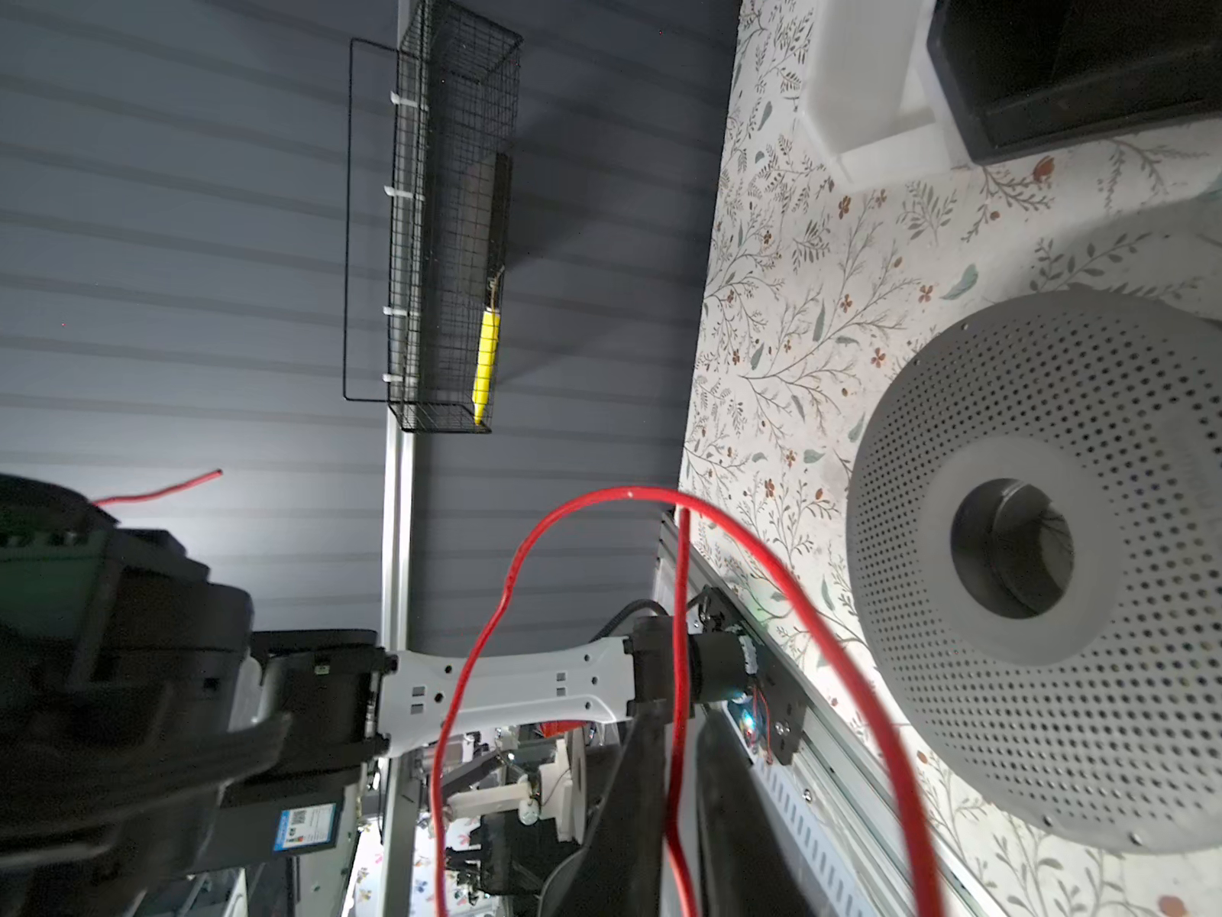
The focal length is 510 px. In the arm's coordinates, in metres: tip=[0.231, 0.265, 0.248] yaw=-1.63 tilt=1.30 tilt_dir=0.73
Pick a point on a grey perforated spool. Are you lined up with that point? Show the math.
Grey perforated spool: pixel (1144, 714)
Spot straight below the gripper: (1198, 682)
Error right in the image ≈ -0.017 m
Error up in the image ≈ -0.012 m
Image right, in the arm's axes = (cos(yaw), sin(yaw)) = (cos(-1.63), sin(-1.63)) = (-0.059, -0.998)
Image up, in the arm's axes = (-sin(yaw), cos(yaw)) = (0.998, -0.059)
Move = error right * image right + error up * image up = -0.017 * (-0.059, -0.998) + (-0.012) * (0.998, -0.059) = (-0.011, 0.018) m
New position = tip + move = (0.231, 0.265) + (-0.011, 0.018) = (0.220, 0.283) m
Length of the move = sqrt((-0.011)^2 + 0.018^2) = 0.021 m
Lined up (within 0.02 m)? 0.021 >= 0.02, so no
